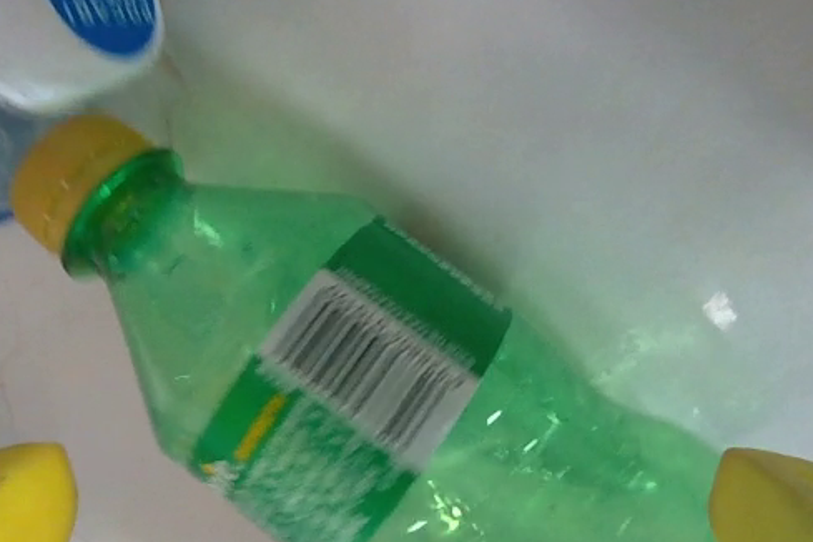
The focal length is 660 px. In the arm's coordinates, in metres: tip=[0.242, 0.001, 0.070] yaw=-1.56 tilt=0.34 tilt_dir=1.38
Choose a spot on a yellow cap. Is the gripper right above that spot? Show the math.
Yellow cap: pixel (78, 178)
Spot straight below the gripper: (404, 456)
Gap right in the image ≈ -0.064 m
Gap up in the image ≈ 0.034 m
Image right, in the arm's axes = (cos(yaw), sin(yaw)) = (cos(-1.56), sin(-1.56)) = (0.011, -1.000)
Image up, in the arm's axes = (-sin(yaw), cos(yaw)) = (1.000, 0.011)
Move = gap right * image right + gap up * image up = -0.064 * (0.011, -1.000) + 0.034 * (1.000, 0.011) = (0.033, 0.064) m
New position = tip + move = (0.242, 0.001) + (0.033, 0.064) = (0.275, 0.065) m
Length of the move = sqrt(0.033^2 + 0.064^2) = 0.072 m
Lined up (within 0.02 m)? 0.072 >= 0.02, so no
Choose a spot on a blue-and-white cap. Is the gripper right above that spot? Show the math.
Blue-and-white cap: pixel (49, 4)
Spot straight below the gripper: (404, 456)
Gap right in the image ≈ -0.060 m
Gap up in the image ≈ 0.063 m
Image right, in the arm's axes = (cos(yaw), sin(yaw)) = (cos(-1.56), sin(-1.56)) = (0.011, -1.000)
Image up, in the arm's axes = (-sin(yaw), cos(yaw)) = (1.000, 0.011)
Move = gap right * image right + gap up * image up = -0.060 * (0.011, -1.000) + 0.063 * (1.000, 0.011) = (0.062, 0.061) m
New position = tip + move = (0.242, 0.001) + (0.062, 0.061) = (0.304, 0.062) m
Length of the move = sqrt(0.062^2 + 0.061^2) = 0.087 m
Lined up (within 0.02 m)? 0.087 >= 0.02, so no
